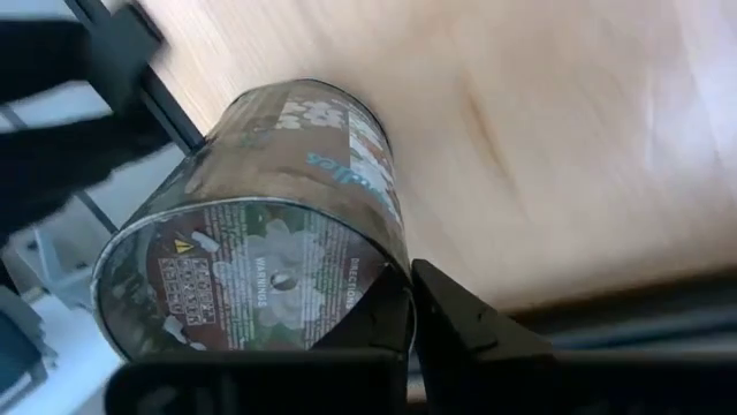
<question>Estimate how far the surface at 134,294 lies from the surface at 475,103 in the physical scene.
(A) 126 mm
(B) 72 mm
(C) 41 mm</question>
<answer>(A)</answer>
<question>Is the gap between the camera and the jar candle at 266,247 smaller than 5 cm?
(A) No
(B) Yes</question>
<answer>(A)</answer>
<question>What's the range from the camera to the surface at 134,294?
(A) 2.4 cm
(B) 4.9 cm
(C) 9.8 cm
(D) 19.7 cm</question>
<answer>(C)</answer>
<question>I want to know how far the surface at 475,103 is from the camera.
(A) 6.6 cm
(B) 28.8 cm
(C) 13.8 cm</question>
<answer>(C)</answer>
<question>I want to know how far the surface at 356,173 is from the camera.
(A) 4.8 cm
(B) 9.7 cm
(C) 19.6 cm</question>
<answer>(B)</answer>
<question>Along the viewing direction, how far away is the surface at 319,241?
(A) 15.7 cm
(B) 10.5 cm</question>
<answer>(B)</answer>
